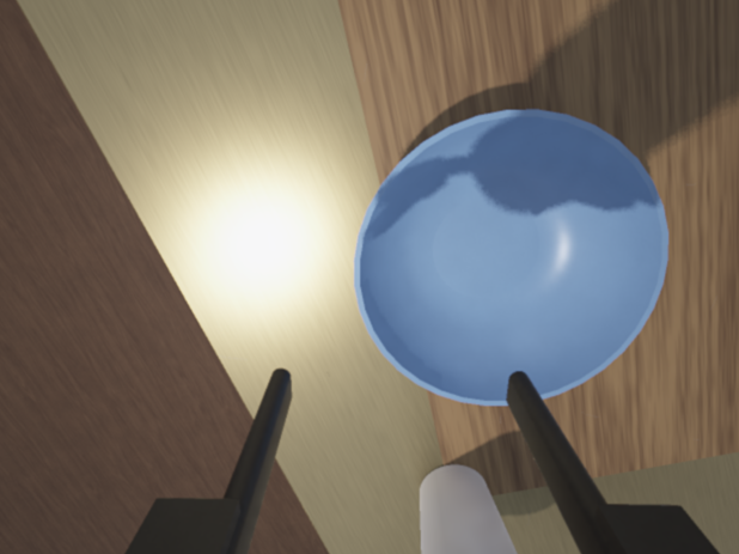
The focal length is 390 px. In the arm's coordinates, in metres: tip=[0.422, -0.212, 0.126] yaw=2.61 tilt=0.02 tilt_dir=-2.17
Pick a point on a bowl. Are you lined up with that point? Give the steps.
Bowl: pixel (511, 255)
Spot straight below the gripper: (386, 273)
Offset right in the image ≈ 0.077 m
Offset up in the image ≈ 0.006 m
Image right, in the arm's axes = (cos(yaw), sin(yaw)) = (cos(2.61), sin(2.61)) = (-0.862, 0.507)
Image up, in the arm's axes = (-sin(yaw), cos(yaw)) = (-0.507, -0.862)
Move = offset right · image right + offset up · image up = 0.077 · (-0.862, 0.507) + 0.006 · (-0.507, -0.862) = (-0.069, 0.034) m
Goal = tip + move = (0.422, -0.212) + (-0.069, 0.034) = (0.353, -0.178) m
Distance to move = √((-0.069)² + 0.034²) = 0.077 m
Lined up (within 0.02 m)? 0.077 ≥ 0.02, so no
